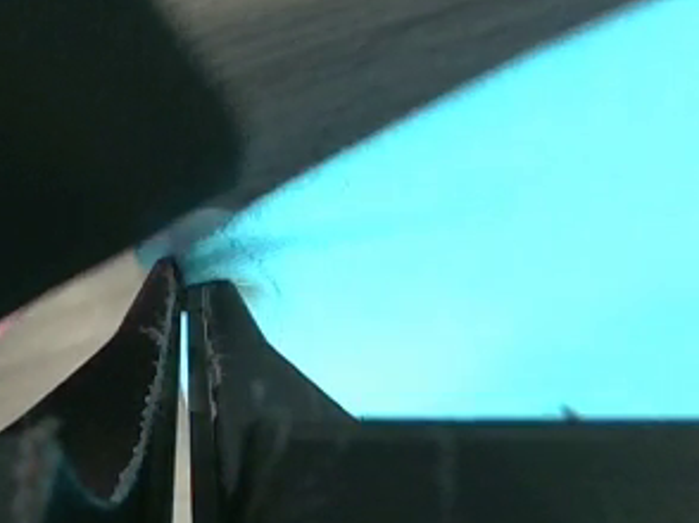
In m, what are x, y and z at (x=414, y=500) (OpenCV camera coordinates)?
(0.002, 0.008, 0.034)

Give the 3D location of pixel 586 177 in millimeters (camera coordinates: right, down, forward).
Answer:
(57, -21, 237)

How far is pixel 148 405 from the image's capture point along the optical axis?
8.9cm

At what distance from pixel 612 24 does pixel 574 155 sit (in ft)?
0.11

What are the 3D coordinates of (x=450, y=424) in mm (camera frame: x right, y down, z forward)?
(4, 6, 36)

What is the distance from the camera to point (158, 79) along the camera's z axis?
0.21m

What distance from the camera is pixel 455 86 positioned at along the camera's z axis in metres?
0.23

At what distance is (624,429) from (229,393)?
6.0 centimetres

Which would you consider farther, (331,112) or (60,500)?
(331,112)

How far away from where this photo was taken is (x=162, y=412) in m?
0.09

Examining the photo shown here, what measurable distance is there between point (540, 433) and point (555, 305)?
214mm

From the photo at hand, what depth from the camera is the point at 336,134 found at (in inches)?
8.84

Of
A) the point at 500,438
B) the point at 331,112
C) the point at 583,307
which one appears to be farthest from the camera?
the point at 583,307

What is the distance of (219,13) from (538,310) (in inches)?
4.29

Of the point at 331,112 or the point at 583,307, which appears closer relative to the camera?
the point at 331,112

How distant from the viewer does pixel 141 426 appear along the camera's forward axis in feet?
0.27

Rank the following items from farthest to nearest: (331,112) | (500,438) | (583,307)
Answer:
(583,307) > (331,112) > (500,438)

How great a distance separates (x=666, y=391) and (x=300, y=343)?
97mm

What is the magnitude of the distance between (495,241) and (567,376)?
0.138 feet

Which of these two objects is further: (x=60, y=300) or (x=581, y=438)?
(x=60, y=300)

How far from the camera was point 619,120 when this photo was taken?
0.23m

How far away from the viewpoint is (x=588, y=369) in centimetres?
25.4

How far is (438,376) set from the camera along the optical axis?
245mm
